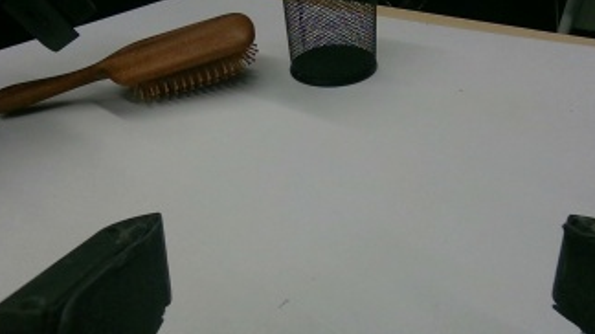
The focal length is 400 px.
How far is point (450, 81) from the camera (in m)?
0.350
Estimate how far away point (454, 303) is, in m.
0.184
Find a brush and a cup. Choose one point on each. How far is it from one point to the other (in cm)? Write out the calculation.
Brush: at (184, 44), depth ≈ 32.9 cm
Cup: at (331, 28), depth ≈ 32.4 cm
Offset across the image ≈ 12.2 cm
Depth offset = 32.9 - 32.4 = 0.5 cm
Straight-line distance = √(offset across the image² + depth offset²) = √(12.2² + 0.5²) = 12.2 cm
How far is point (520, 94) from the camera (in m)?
0.325
